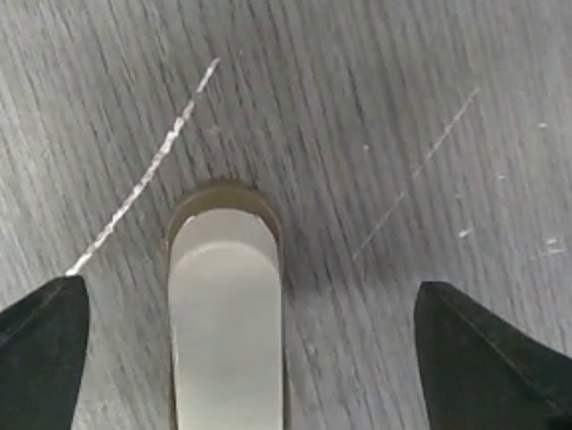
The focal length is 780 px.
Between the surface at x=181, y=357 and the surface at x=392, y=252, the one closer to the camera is the surface at x=181, y=357.
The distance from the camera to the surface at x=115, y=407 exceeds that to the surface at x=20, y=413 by 0.086 metres.
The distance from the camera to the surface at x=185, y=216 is 0.180 metres.
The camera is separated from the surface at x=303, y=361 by 0.196 metres.
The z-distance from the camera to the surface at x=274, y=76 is 0.179 metres.
